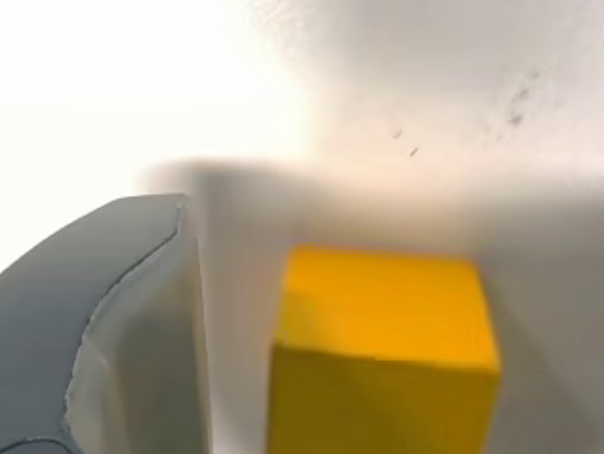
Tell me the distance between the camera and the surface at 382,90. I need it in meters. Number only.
0.155

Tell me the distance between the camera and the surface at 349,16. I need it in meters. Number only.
0.149

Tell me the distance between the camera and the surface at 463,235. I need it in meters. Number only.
0.168

